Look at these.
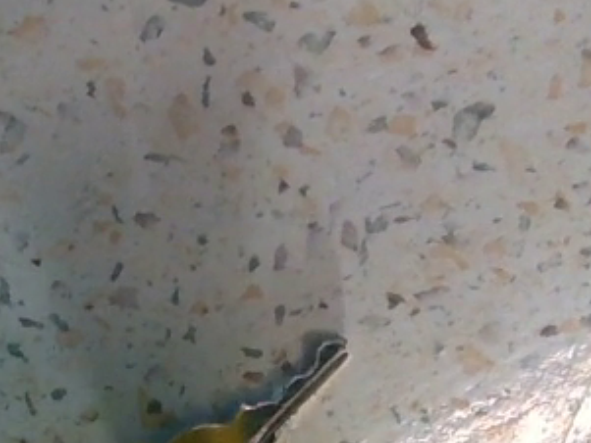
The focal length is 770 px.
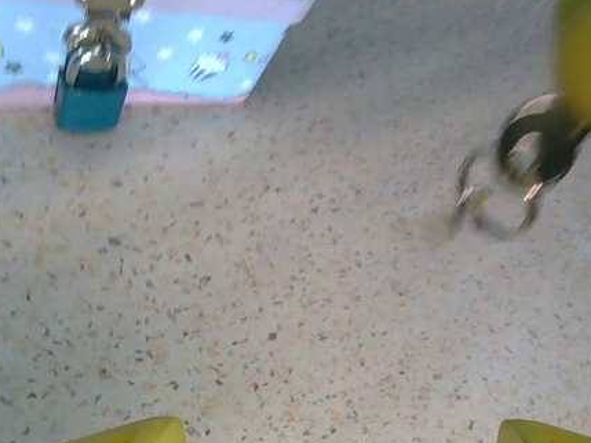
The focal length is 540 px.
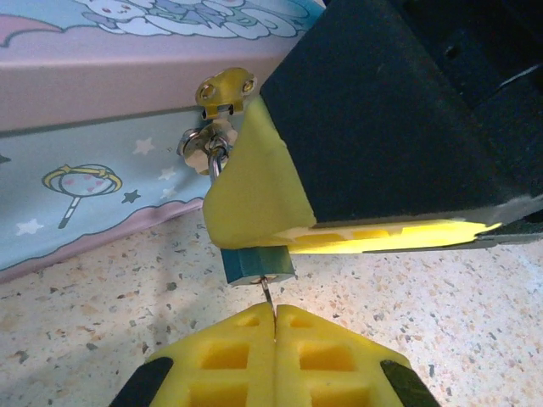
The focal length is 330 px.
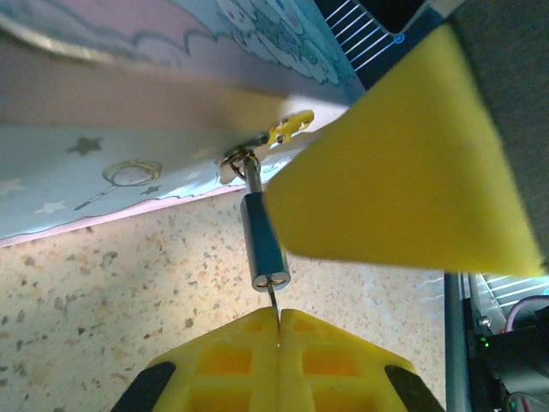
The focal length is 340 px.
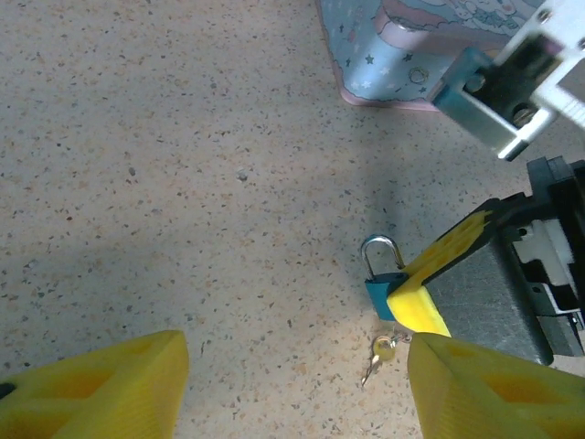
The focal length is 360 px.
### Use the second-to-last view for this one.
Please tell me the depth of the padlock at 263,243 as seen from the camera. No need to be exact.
9 centimetres, roughly.

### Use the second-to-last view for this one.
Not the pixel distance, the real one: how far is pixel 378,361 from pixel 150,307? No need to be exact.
Estimated: 8 centimetres.

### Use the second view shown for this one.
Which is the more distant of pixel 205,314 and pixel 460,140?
Pixel 460,140 is the farther one.

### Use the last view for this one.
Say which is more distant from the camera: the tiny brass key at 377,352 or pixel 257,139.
Pixel 257,139 is the more distant one.

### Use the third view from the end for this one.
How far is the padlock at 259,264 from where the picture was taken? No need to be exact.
Roughly 9 centimetres.

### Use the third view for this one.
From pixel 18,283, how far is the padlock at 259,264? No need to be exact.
8 centimetres

